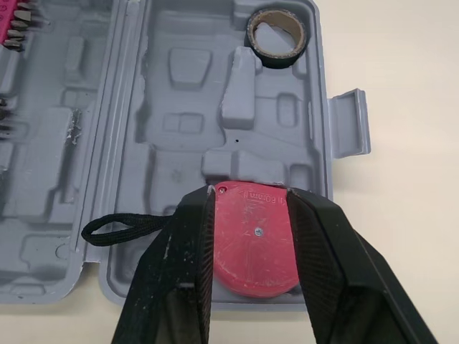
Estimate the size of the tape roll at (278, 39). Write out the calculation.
Physical size ≈ 4.3 cm
Edges: (253, 14), (297, 58)
Size in pixels = sqrt((297 - 253)^2 + (58 - 14)^2) = 62 px
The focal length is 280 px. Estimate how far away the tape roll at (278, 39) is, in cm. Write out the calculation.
Depth = focal length * physical size / size in pixels = 280 * 4.3 / 62 = 19.4 cm
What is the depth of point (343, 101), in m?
0.164
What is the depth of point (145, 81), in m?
0.177
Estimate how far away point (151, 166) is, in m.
0.161
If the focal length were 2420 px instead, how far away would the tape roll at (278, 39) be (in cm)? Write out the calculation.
Depth = focal length * physical size / size in pixels = 2420 * 4.3 / 62 = 167.8 cm
